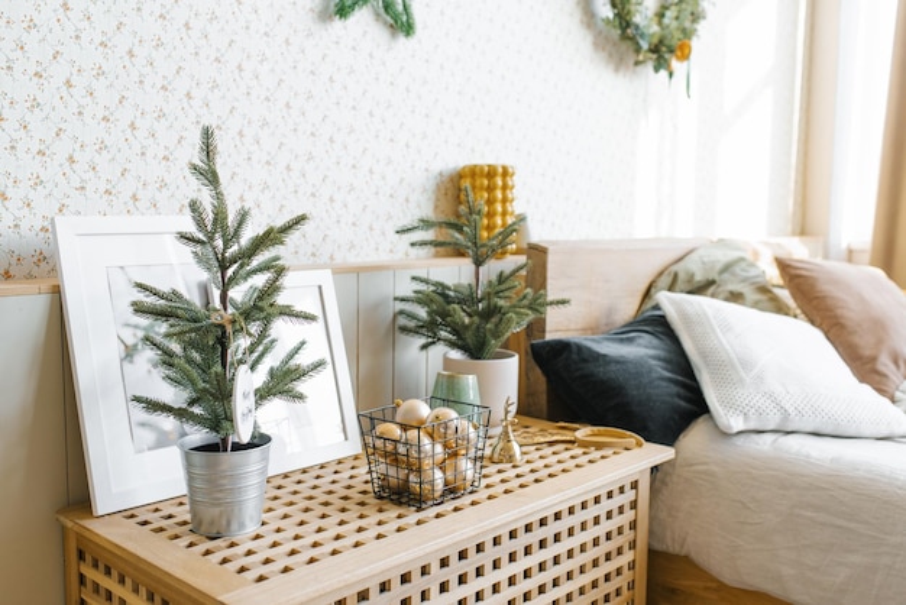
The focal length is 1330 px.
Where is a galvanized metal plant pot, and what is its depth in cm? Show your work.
Pixel: (225, 484)
Edges: (216, 437), (229, 534)
Span in pixels = √((229 − 216)² + (534 − 437)²) = 98 px
Actual span ≈ 13.1 cm
Depth = focal length × actual span ÷ span in pixels = 1330 × 13.1 ÷ 98 = 177.8 cm
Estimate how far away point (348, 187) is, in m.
2.41
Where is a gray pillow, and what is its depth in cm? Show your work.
Pixel: (625, 378)
Edges: (531, 353), (706, 404)
Span in pixels = √((706 − 531)² + (404 − 353)²) = 182 px
Actual span ≈ 32.7 cm
Depth = focal length × actual span ÷ span in pixels = 1330 × 32.7 ÷ 182 = 239.0 cm
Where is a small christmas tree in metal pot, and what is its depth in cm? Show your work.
Pixel: (225, 355)
Edges: (213, 132), (225, 534)
Span in pixels = √((225 − 213)² + (534 − 132)²) = 402 px
Actual span ≈ 54.6 cm
Depth = focal length × actual span ÷ span in pixels = 1330 × 54.6 ÷ 402 = 180.6 cm
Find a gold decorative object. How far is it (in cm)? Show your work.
Pixel: (491, 194)
Edges: (479, 164), (511, 252)
Span in pixels = √((511 − 479)² + (252 − 164)²) = 94 px
Actual span ≈ 18.1 cm
Depth = focal length × actual span ÷ span in pixels = 1330 × 18.1 ÷ 94 = 256.1 cm
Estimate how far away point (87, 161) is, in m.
2.02
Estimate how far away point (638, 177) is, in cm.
318.7
